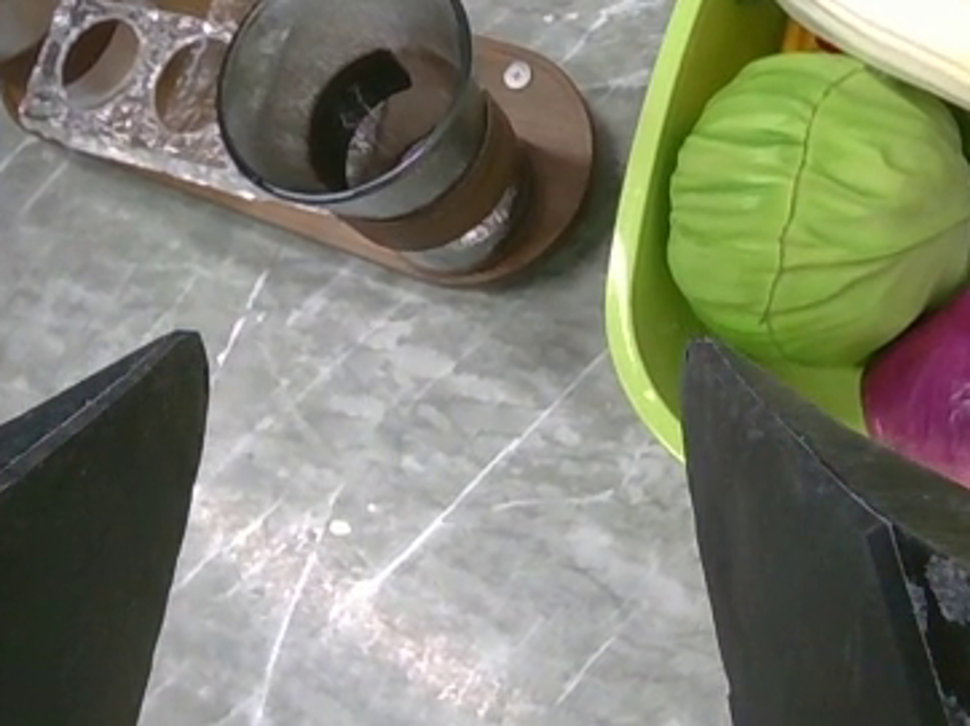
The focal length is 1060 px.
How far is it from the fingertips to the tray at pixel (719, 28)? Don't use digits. Twenty-four centimetres.
